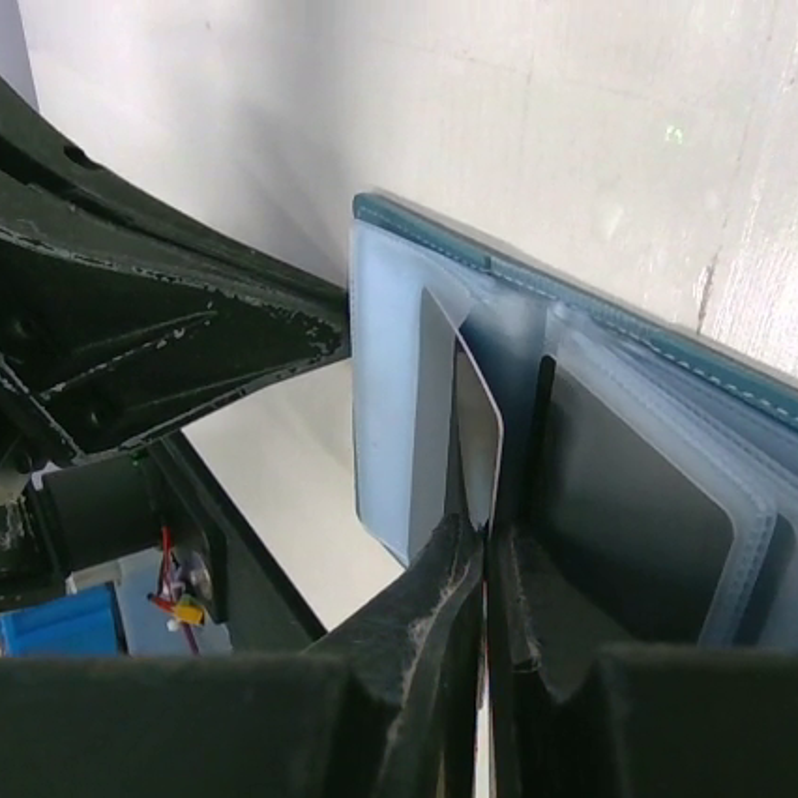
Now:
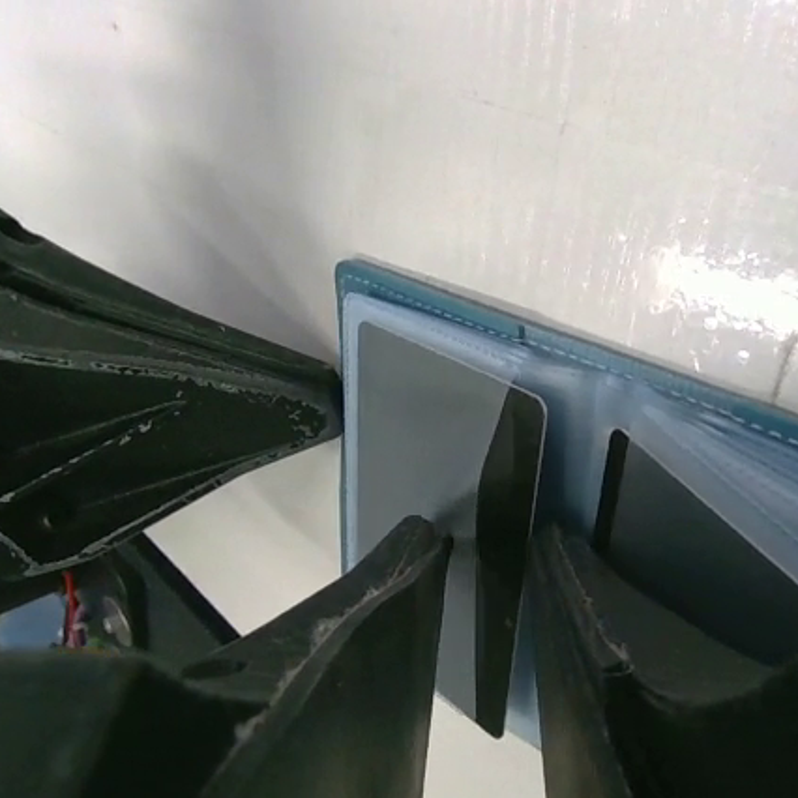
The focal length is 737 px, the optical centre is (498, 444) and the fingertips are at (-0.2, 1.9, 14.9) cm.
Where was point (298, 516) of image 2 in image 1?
[329, 439]
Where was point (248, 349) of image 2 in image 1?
[273, 270]
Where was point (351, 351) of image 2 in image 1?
[357, 275]
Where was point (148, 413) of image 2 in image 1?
[183, 321]
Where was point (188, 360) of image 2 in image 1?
[217, 273]
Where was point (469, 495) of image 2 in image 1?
[444, 412]
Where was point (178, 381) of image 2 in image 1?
[208, 291]
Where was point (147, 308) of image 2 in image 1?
[187, 229]
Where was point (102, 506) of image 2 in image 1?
[143, 409]
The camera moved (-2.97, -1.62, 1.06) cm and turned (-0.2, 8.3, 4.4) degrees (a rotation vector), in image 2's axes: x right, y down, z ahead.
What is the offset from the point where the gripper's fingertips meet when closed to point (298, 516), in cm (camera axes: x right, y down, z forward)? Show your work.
In image 1: (329, 439)
Lens distortion: small
With the camera's turn undone = (329, 439) rotated by (0.2, -8.3, -4.4) degrees = (212, 454)
Shift in x = 212 - 298 = -86 px
Pixels from centre = 212 - 498 = -286 px
Depth = (focal length * move right - pixels from centre * move ahead) / shift = (737 * (-2.97) - (-286) * 1.06) / (-86) = (-2188.89 - (-303.16)) / (-86) = -1885.73 / (-86) = 21.9 cm
Right of the camera = (x - centre x) * depth / focal length = (298 - 498) * 21.9 / 737 = -5.9 cm
Down from the camera = (y - centre y) * depth / focal length = (516 - 444) * 21.9 / 737 = 2.1 cm
Offset = (right, down, depth) - fingertips = (-5.9, 2.1, 21.9) - (-0.2, 1.9, 14.9) = (-5.7, 0.2, 7.0) cm
Between the fingers? no
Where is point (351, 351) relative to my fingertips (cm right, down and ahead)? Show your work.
In image 1: (357, 275)
Lens distortion: small
With the camera's turn undone = (357, 275) rotated by (0.2, -8.3, -4.4) degrees = (229, 281)
Shift in x = 229 - 351 = -122 px
Pixels from centre = 229 - 498 = -269 px
Depth = (focal length * move right - pixels from centre * move ahead) / shift = (737 * (-2.97) - (-269) * 1.06) / (-122) = (-2188.89 - (-285.14)) / (-122) = -1903.75 / (-122) = 15.6 cm
Right of the camera = (x - centre x) * depth / focal length = (351 - 498) * 15.6 / 737 = -3.1 cm
Down from the camera = (y - centre y) * depth / focal length = (351 - 444) * 15.6 / 737 = -2.0 cm
Offset = (right, down, depth) - fingertips = (-3.1, -2.0, 15.6) - (-0.2, 1.9, 14.9) = (-2.9, -3.9, 0.7) cm
Between the fingers? no
